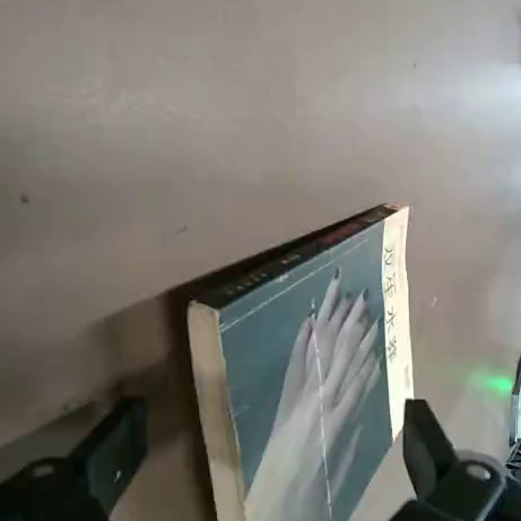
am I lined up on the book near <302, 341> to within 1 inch Yes
